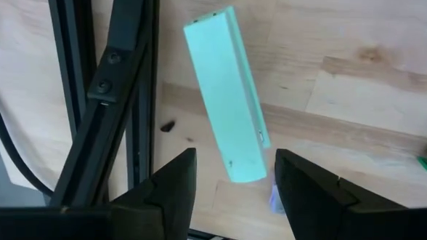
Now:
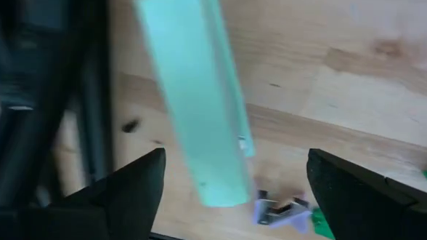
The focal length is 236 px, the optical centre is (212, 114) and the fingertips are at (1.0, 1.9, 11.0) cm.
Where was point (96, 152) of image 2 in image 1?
[142, 147]
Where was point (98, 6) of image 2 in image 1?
[152, 32]
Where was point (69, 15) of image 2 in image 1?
[137, 39]
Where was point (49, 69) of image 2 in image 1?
[125, 76]
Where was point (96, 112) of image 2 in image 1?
[144, 113]
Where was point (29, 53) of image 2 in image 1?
[113, 66]
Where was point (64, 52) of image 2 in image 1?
[134, 65]
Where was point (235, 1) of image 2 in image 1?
[250, 23]
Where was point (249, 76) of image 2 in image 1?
[263, 81]
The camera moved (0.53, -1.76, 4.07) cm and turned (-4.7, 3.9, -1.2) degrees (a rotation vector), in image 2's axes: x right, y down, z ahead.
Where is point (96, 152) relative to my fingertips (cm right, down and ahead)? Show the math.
In image 1: (142, 147)
Lens distortion: small
Without the rotation = (142, 147) rotated by (4.7, -3.9, 1.2) degrees = (124, 126)
Parallax in x = 124 - 96 = 28 px
Pixels from centre = 124 - 212 = -88 px
Depth = (focal length · move right - pixels from centre · move ahead) / parallax = (236 · 0.53 - (-88) · 4.07) / 28 = (125.08 - (-358.16)) / 28 = 483.24 / 28 = 17.3 cm
Right of the camera = (x - centre x) · depth / focal length = (96 - 212) · 17.3 / 236 = -8.5 cm
Down from the camera = (y - centre y) · depth / focal length = (152 - 114) · 17.3 / 236 = 2.8 cm
Offset = (right, down, depth) - fingertips = (-8.5, 2.8, 17.3) - (1.0, 1.9, 11.0) = (-9.5, 0.9, 6.3) cm
Between the fingers? no
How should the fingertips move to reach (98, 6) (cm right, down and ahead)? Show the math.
In image 1: (152, 32)
Lens distortion: small
Without the rotation = (152, 32) rotated by (4.7, -3.9, 1.2) degrees = (134, 6)
Parallax in x = 134 - 98 = 36 px
Pixels from centre = 134 - 212 = -78 px
Depth = (focal length · move right - pixels from centre · move ahead) / parallax = (236 · 0.53 - (-78) · 4.07) / 36 = (125.08 - (-317.46)) / 36 = 442.54 / 36 = 12.3 cm
Right of the camera = (x - centre x) · depth / focal length = (98 - 212) · 12.3 / 236 = -5.9 cm
Down from the camera = (y - centre y) · depth / focal length = (6 - 114) · 12.3 / 236 = -5.6 cm
Offset = (right, down, depth) - fingertips = (-5.9, -5.6, 12.3) - (1.0, 1.9, 11.0) = (-6.9, -7.5, 1.3) cm
Between the fingers? no
